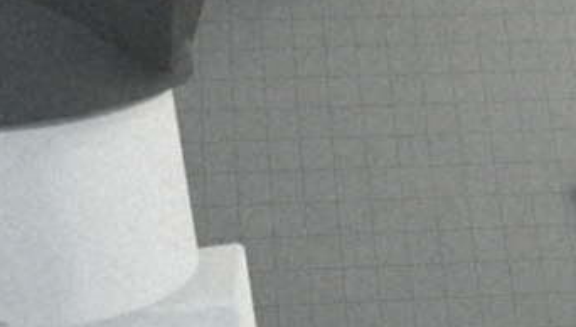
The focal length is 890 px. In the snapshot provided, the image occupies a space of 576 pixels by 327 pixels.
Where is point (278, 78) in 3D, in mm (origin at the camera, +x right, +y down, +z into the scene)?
(-7, -59, 614)

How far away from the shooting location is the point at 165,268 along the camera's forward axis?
25.6cm

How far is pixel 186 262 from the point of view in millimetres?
264

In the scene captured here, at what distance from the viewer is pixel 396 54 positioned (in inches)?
24.68

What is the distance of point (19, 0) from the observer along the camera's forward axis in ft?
0.703

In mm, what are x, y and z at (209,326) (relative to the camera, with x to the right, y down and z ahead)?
(-23, 46, 258)

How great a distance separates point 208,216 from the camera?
1.925 feet

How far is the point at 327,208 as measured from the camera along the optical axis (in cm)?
59.6

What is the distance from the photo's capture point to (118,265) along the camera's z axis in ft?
0.804

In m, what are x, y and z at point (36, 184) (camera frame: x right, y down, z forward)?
(-0.067, 0.006, 0.234)

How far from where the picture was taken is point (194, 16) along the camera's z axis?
0.268 m

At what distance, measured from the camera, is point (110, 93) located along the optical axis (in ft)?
0.747
